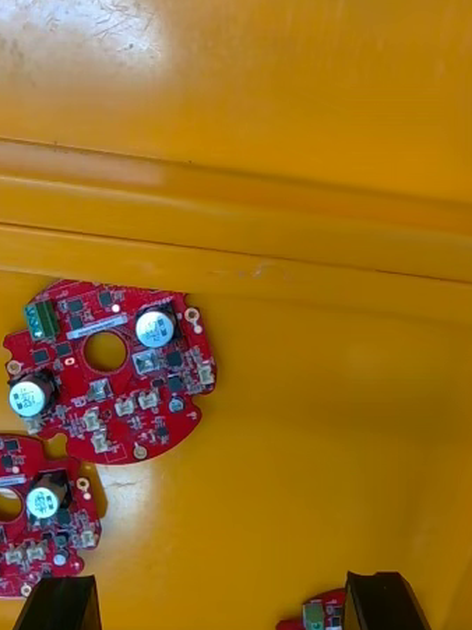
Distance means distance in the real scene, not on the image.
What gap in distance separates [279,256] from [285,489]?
5.98 inches

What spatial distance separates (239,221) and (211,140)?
6.7cm

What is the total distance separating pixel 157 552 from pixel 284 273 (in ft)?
0.622

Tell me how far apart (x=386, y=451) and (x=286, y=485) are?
0.053m

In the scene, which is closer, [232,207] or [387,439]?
[232,207]

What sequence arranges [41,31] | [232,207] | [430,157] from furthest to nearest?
[430,157] > [41,31] > [232,207]

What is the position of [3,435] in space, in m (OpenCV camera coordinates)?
(-0.114, 0.059, 0.264)

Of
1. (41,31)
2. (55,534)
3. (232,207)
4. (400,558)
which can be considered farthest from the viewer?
(400,558)

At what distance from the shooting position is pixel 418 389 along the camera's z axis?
0.267 metres

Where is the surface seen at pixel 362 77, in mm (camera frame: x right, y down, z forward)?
(50, -94, 221)

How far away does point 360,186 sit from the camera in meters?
0.234

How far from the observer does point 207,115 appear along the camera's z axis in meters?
0.222

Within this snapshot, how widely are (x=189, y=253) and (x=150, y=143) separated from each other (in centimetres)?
7.3

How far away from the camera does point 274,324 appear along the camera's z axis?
25.2 centimetres

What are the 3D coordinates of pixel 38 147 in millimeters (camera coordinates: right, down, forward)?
(-80, -67, 221)

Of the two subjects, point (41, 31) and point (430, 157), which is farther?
point (430, 157)

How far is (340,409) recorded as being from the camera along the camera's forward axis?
269mm

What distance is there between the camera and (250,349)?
25.6 cm

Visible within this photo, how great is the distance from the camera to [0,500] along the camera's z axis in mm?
273

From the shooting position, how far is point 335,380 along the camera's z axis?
0.263m

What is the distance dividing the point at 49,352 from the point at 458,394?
7.72 inches

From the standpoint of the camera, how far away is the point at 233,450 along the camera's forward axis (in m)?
0.273

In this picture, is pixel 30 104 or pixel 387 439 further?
pixel 387 439
